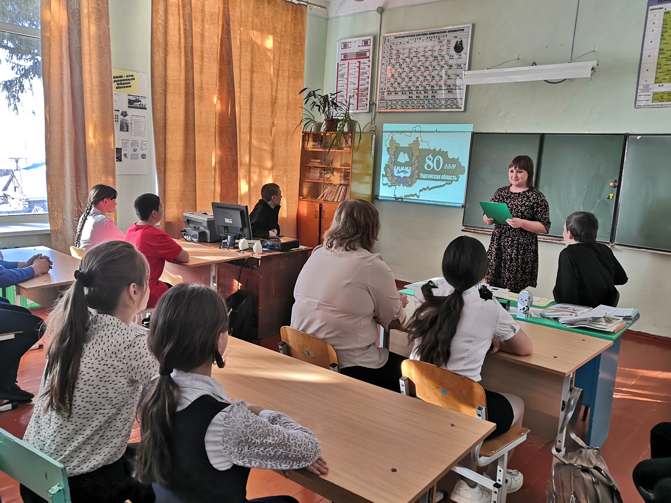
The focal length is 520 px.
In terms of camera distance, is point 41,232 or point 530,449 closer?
point 530,449

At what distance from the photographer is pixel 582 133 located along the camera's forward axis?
4.79 m

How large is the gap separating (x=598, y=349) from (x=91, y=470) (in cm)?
197

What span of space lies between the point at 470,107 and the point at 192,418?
16.7 feet

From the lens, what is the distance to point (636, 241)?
4.58 m

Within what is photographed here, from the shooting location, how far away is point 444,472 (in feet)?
4.11

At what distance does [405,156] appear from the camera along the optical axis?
237 inches

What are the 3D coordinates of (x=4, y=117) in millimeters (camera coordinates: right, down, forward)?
(-2886, -1171, 4445)

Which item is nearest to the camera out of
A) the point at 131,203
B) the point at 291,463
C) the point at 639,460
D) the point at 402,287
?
the point at 291,463

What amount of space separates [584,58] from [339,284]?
3881 mm

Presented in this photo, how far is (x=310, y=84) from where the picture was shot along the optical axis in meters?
6.75

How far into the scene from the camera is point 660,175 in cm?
441

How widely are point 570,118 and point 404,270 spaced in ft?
8.02

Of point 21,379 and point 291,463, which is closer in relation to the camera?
point 291,463

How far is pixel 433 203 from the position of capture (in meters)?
5.85

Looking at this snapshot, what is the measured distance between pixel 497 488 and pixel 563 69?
4.00m

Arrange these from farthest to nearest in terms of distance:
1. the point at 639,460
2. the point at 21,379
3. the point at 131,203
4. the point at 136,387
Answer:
the point at 131,203
the point at 21,379
the point at 639,460
the point at 136,387

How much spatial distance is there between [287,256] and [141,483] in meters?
2.93

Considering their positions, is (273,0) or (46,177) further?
(273,0)

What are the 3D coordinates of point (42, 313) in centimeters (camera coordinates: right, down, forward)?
(-255, 54, 444)

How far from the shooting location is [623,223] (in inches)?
182

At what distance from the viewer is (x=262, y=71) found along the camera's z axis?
6051mm

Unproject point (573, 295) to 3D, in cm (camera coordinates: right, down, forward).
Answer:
(138, 25, 302)
